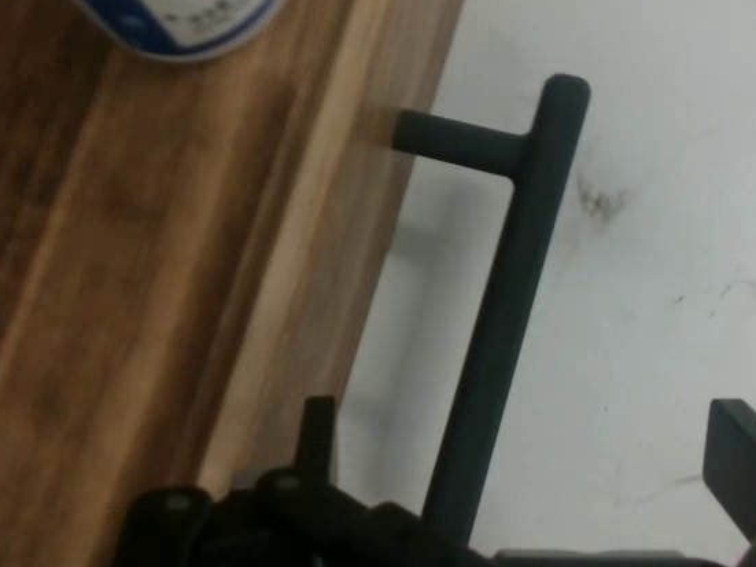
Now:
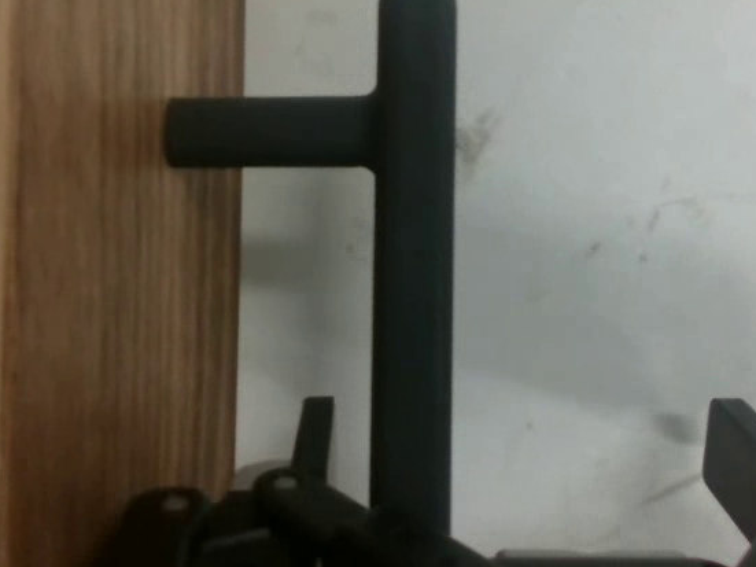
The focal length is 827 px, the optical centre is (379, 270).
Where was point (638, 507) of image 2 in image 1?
[669, 485]
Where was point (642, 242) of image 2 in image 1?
[714, 303]
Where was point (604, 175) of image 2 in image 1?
[698, 250]
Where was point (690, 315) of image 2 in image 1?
[737, 361]
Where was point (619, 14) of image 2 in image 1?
[732, 146]
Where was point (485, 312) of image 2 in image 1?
[591, 323]
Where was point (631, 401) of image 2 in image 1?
[681, 410]
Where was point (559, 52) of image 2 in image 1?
[685, 161]
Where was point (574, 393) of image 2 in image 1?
[641, 394]
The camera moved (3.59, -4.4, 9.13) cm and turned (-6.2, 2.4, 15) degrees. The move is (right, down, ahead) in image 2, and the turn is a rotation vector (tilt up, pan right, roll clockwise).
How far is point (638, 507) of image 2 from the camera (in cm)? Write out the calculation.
In image 1: (669, 485)
Lens distortion: small
Without the rotation = (669, 485) rotated by (6.2, -2.4, -15) degrees = (659, 316)
Shift in y = 316 - 507 = -191 px
Pixels from centre = 316 - 270 = 46 px
Depth = (focal length * move down - pixels from centre * move ahead) / shift = (827 * (-4.4) - 46 * 9.13) / (-191) = (-3638.8 - 419.98) / (-191) = -4058.78 / (-191) = 21.3 cm
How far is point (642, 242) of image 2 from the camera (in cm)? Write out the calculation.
In image 1: (714, 303)
Lens distortion: small
Without the rotation = (714, 303) rotated by (6.2, -2.4, -15) degrees = (662, 132)
Shift in y = 132 - 242 = -110 px
Pixels from centre = 132 - 270 = -138 px
Depth = (focal length * move down - pixels from centre * move ahead) / shift = (827 * (-4.4) - (-138) * 9.13) / (-110) = (-3638.8 - (-1259.94)) / (-110) = -2378.86 / (-110) = 21.6 cm
